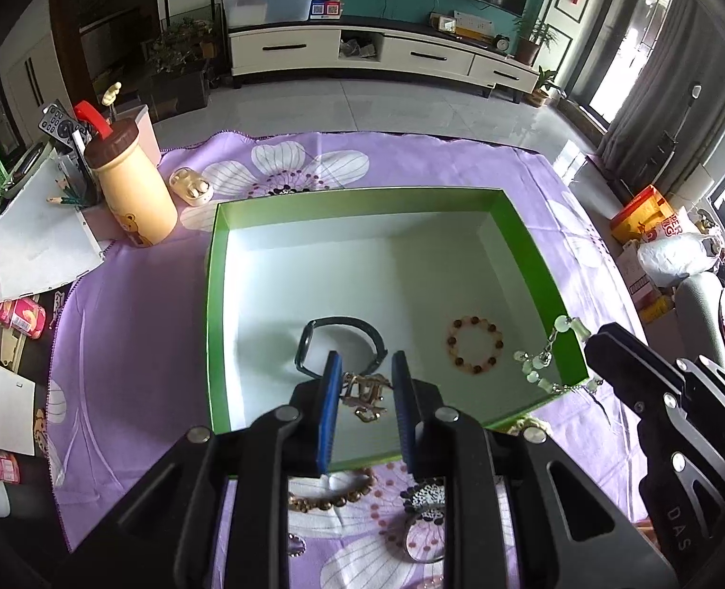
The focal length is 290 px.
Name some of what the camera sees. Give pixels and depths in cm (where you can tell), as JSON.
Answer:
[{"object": "wooden bead bracelet", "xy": [327, 496]}, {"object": "sparkly ring", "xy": [297, 545]}, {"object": "black watch", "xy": [339, 347]}, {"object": "green box", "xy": [213, 316], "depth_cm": 18.2}, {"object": "red bead bracelet", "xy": [474, 347]}, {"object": "tan bottle", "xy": [131, 193], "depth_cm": 20.5}]

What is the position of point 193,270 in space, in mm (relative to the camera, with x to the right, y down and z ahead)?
(-173, -23, 260)

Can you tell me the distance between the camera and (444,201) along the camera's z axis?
0.871 ft

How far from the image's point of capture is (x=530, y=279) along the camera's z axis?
0.803 feet

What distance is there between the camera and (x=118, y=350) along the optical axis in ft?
0.686

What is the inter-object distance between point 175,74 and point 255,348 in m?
1.663

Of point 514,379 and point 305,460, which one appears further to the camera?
point 514,379

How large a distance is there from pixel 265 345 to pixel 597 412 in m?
0.369

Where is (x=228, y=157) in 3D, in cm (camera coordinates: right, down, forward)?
(-18.8, -19.0, 34.3)

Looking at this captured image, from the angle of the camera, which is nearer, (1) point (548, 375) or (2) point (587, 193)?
(1) point (548, 375)

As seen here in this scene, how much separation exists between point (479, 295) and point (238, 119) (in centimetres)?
138.3

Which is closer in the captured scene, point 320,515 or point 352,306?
point 320,515

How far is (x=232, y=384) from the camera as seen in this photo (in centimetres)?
20.8

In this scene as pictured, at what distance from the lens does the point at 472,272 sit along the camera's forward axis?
29.6cm

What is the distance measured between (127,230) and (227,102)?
4.687 ft

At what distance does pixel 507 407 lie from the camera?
0.233 m

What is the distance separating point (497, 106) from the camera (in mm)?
1553

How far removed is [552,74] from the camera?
1488 mm
